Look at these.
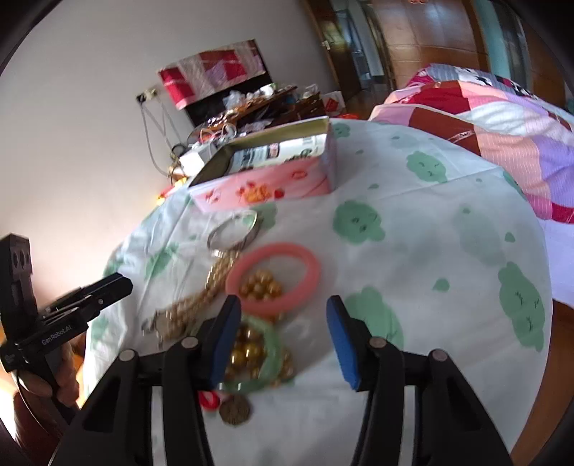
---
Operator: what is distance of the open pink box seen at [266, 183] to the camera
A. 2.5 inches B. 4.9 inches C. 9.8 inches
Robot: C
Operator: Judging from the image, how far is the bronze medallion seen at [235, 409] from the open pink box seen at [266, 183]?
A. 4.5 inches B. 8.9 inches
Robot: B
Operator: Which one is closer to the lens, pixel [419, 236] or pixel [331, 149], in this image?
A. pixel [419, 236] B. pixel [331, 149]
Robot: A
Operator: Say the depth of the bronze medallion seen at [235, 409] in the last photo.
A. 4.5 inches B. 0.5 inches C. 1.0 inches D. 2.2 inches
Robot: A
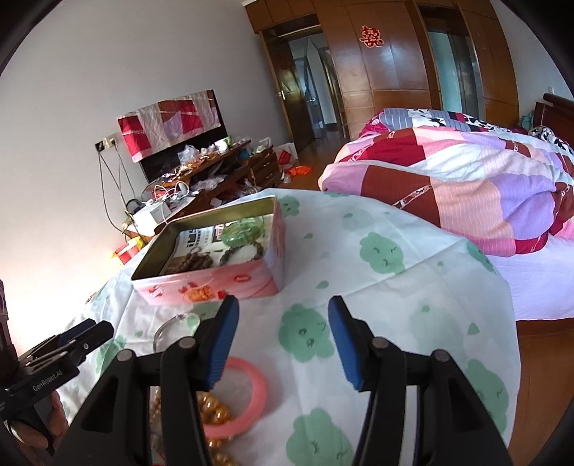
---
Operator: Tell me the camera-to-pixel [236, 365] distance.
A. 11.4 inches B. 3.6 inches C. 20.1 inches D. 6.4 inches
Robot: D
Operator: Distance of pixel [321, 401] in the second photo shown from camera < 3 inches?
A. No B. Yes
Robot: A
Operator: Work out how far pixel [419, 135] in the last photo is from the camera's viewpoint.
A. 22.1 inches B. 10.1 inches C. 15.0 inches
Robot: A
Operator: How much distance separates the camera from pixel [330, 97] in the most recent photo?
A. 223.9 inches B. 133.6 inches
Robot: B
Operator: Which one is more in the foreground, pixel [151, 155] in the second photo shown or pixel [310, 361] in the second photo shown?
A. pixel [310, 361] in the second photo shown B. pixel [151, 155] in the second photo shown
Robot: A
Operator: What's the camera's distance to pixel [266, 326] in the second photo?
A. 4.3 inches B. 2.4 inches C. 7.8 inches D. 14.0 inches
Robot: C
